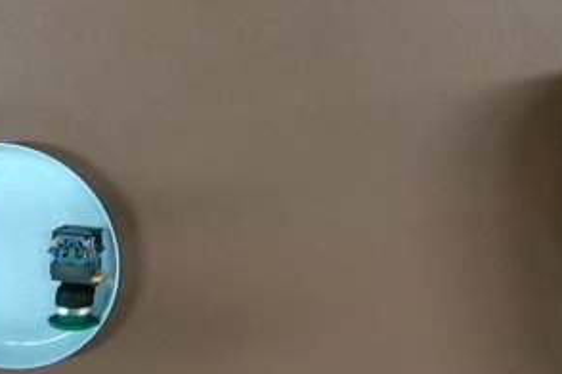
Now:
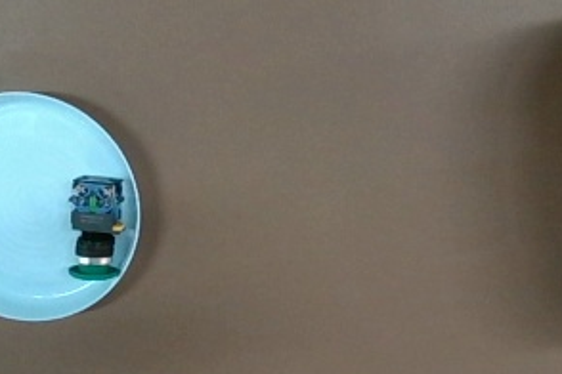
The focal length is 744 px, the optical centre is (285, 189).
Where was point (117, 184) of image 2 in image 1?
[97, 234]
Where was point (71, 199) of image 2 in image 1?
[51, 250]
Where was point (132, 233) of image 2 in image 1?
[112, 283]
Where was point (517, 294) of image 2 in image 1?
[498, 349]
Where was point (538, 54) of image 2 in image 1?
[519, 109]
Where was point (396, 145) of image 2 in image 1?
[376, 199]
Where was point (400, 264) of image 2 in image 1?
[380, 317]
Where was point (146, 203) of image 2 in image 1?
[126, 251]
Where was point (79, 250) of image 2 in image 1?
[58, 301]
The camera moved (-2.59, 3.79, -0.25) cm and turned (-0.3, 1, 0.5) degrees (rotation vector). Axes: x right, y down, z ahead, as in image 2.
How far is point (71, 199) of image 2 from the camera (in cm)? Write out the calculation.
Same point in image 1: (51, 250)
Lens distortion: small
With the camera's turn undone = (51, 250) rotated by (0.3, -1, -0.5) degrees = (37, 249)
Parallax in y = 249 - 199 = 50 px
Pixels from centre = 249 - 189 = 60 px
Depth = (focal length * move down - pixels from centre * move ahead) / parallax = (744 * 3.79 - 60 * (-0.25)) / 50 = (2819.76 - (-15)) / 50 = 2834.76 / 50 = 56.7 cm
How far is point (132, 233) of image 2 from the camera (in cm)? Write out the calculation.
Same point in image 1: (112, 283)
Lens distortion: small
With the camera's turn undone = (112, 283) rotated by (0.3, -1, -0.5) degrees = (99, 281)
Parallax in y = 281 - 233 = 48 px
Pixels from centre = 281 - 189 = 92 px
Depth = (focal length * move down - pixels from centre * move ahead) / parallax = (744 * 3.79 - 92 * (-0.25)) / 48 = (2819.76 - (-23)) / 48 = 2842.76 / 48 = 59.2 cm
